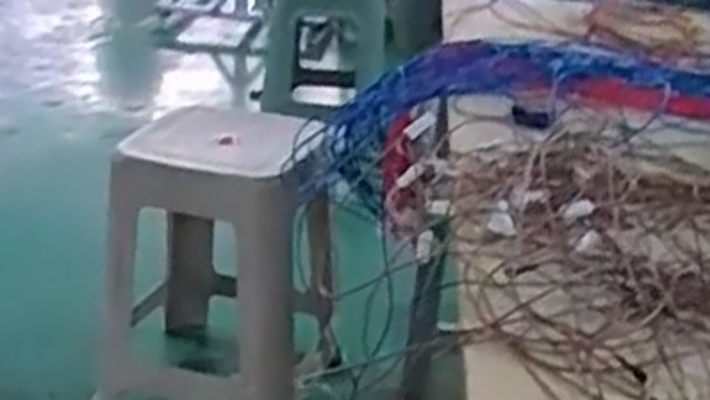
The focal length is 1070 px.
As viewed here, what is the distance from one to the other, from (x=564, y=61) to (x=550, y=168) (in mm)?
377

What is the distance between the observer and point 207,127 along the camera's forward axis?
71.34 inches

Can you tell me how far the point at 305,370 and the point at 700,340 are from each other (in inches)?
42.50

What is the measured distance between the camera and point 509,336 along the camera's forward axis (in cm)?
69.5

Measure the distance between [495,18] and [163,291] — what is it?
2.509 feet

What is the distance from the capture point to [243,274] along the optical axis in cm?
183.2

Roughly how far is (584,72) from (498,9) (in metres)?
0.361

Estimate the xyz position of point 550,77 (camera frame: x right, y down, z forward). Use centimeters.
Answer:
(22.3, -13.9, 124.3)

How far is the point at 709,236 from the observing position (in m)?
0.855

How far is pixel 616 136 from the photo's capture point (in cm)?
101.3

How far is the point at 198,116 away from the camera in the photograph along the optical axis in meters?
1.867

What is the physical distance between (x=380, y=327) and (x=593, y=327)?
1040 mm

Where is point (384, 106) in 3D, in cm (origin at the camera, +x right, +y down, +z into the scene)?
(3.5, -11.0, 128.0)

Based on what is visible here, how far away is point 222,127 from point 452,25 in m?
0.463

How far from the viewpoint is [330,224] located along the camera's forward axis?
66.21 inches

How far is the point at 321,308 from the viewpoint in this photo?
182.5cm

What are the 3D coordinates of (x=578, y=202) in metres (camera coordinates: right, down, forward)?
(0.171, 0.003, 0.826)

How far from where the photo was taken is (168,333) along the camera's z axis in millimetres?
2048
